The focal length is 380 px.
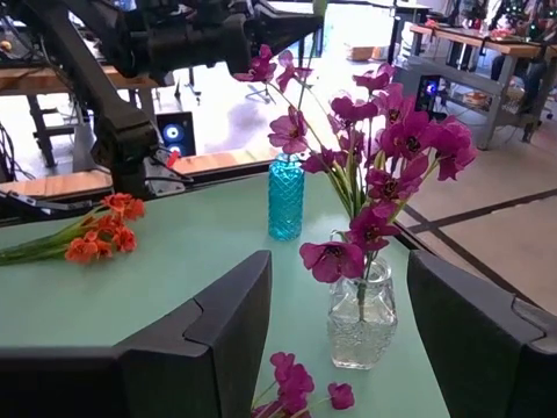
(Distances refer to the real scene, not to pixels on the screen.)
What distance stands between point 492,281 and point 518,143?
2.144 m

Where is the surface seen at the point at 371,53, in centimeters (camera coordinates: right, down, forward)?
(119.9, -198.7, 472.1)

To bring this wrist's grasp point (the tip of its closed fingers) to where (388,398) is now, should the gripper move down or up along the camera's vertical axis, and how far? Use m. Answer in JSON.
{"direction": "down", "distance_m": 0.175}

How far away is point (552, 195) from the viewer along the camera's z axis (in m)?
2.437

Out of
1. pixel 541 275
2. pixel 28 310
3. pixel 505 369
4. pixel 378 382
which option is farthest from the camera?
pixel 541 275

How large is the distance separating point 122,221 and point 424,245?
45.5 centimetres

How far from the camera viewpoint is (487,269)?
5.834ft

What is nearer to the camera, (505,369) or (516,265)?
(505,369)

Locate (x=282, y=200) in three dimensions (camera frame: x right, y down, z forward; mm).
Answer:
(7, -13, 569)

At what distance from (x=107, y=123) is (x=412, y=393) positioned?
1.774 ft

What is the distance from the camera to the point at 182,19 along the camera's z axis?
0.439 m

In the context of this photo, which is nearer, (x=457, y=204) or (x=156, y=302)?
(x=156, y=302)

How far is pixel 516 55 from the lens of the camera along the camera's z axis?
269.6 centimetres

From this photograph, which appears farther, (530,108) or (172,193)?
(530,108)

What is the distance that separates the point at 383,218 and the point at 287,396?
22.0cm

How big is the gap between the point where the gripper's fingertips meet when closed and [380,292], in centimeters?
26.4

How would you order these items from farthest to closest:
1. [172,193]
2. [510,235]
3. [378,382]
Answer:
[510,235] > [172,193] > [378,382]

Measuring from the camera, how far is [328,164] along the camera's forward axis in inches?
10.71

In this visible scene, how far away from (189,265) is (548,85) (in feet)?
11.742

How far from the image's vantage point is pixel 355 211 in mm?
277

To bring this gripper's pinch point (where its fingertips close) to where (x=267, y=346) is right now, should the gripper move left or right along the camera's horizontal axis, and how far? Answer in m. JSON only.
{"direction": "left", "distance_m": 0.033}

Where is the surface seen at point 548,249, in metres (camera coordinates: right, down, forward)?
(1.477, 0.220, 1.929)

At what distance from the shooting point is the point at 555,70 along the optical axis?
9.513 feet

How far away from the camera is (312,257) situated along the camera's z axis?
0.208m

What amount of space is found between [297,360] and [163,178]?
427mm

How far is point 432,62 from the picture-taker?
11.038ft

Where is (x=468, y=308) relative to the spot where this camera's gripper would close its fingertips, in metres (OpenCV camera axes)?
(0.017, 0.002, -0.036)
